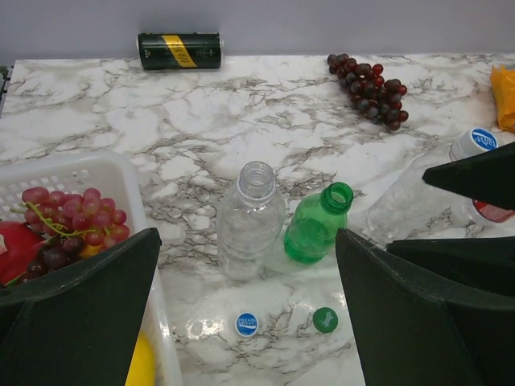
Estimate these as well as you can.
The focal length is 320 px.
If the picture were mirrored horizontally, on which side of the green bottle @ column 320, row 213 would the white cap @ column 478, row 141 show up, left or right? -> left
Suppose the white cap @ column 478, row 141 is rotated so it points at the green cap @ column 324, row 317. Does it then point right or left in the camera's view? -> left
